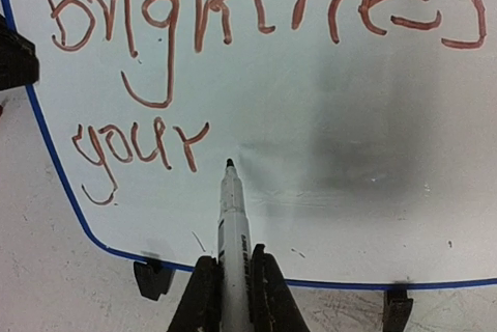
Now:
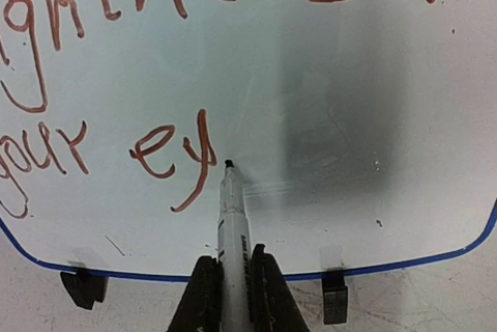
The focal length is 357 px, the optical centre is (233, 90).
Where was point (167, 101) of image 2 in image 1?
[300, 114]
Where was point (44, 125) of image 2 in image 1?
[160, 120]
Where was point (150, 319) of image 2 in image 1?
hidden
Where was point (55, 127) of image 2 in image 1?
[173, 124]
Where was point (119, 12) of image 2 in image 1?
[273, 27]
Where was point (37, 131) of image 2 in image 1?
[151, 125]
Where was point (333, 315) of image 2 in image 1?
[395, 325]
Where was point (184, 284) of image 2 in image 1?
hidden
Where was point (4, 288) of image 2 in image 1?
[58, 269]
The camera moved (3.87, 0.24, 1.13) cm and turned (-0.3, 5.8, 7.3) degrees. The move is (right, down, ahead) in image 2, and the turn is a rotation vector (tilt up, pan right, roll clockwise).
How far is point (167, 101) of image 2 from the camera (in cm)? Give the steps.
Match in image 1: (300, 114)
Lens distortion: small
Corrected for the turn = (300, 114) rotated by (0.3, -5.8, -7.3) degrees = (266, 106)
Shift in x = 266 − 167 = 99 px
Pixels from centre = 266 − 233 = 33 px
Depth = (focal length × move right − pixels from centre × move ahead) ÷ shift = (357 × 3.87 − 33 × 1.13) ÷ 99 = (1381.59 − 37.29) ÷ 99 = 1344.3 ÷ 99 = 13.6 cm
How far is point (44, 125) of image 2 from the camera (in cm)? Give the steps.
Match in image 1: (160, 120)
Lens distortion: too large to triangulate
Depth ≈ 14.7 cm
